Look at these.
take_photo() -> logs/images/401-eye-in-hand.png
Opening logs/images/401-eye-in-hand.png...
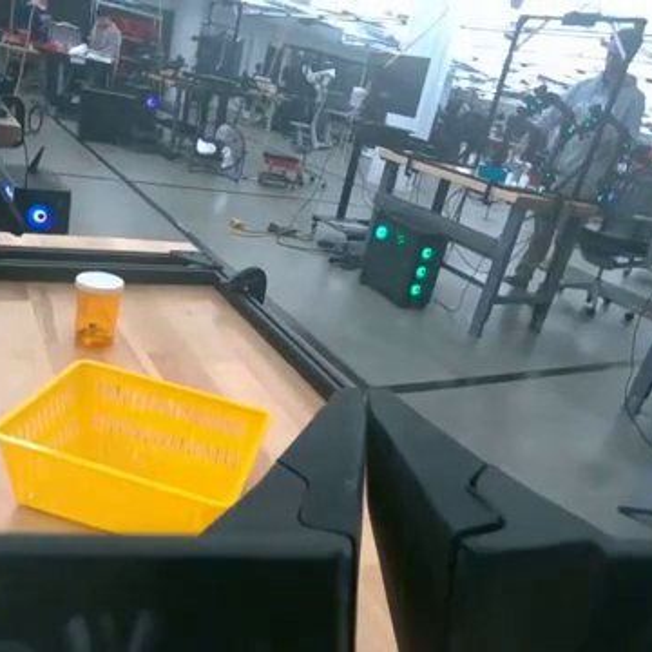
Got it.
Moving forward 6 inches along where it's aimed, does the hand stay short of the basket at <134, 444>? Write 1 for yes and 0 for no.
1

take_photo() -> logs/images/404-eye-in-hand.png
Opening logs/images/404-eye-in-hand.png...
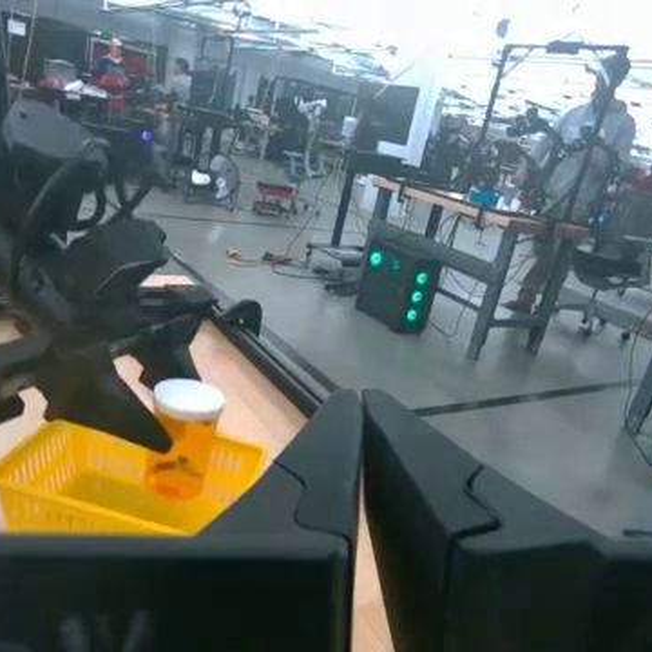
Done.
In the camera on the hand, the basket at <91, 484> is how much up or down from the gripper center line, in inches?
down 8.3

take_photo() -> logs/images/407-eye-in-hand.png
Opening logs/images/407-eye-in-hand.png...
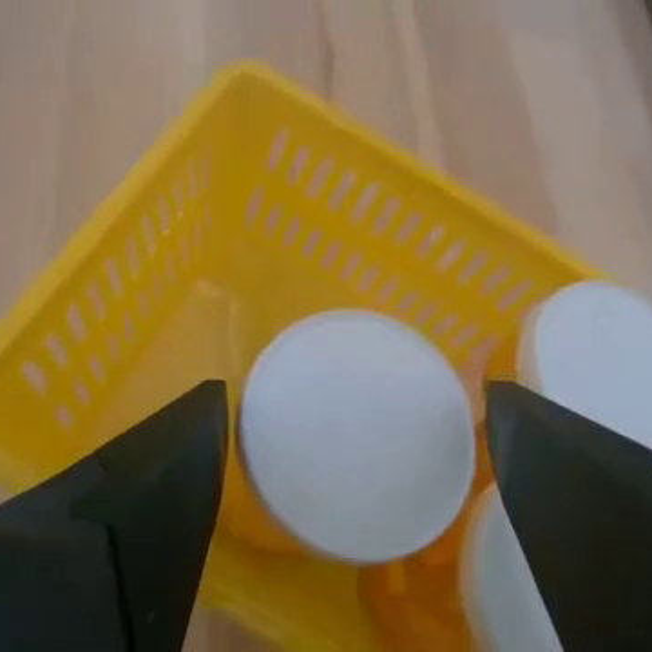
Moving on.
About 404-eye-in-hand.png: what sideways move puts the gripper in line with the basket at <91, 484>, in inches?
left 6.5

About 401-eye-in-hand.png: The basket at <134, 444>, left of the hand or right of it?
left

